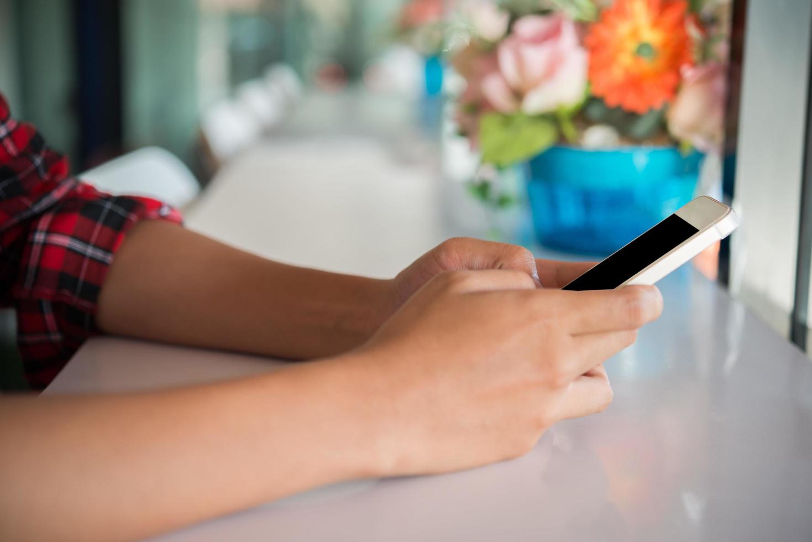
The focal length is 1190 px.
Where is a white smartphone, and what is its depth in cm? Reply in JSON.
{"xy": [663, 246], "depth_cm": 56.3}
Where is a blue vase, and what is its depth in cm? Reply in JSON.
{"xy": [606, 194], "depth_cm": 89.0}
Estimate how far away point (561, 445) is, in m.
0.568
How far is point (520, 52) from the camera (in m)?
0.844
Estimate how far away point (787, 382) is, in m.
0.635
